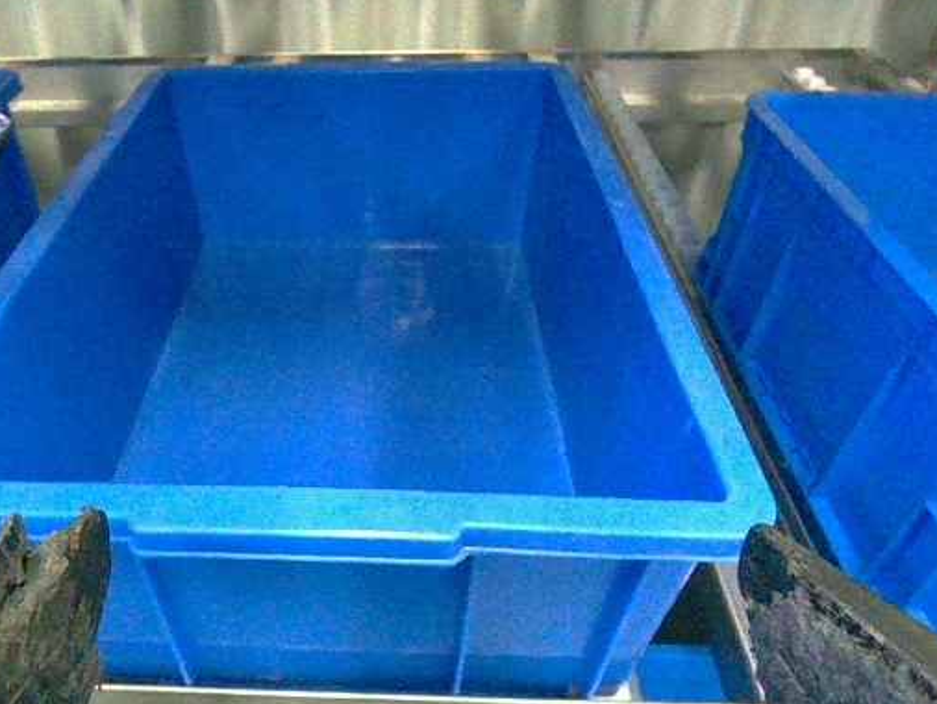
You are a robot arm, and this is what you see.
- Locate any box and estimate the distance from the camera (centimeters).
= <326, 523>, 25.9cm
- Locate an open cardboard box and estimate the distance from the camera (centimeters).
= no open cardboard box in this image
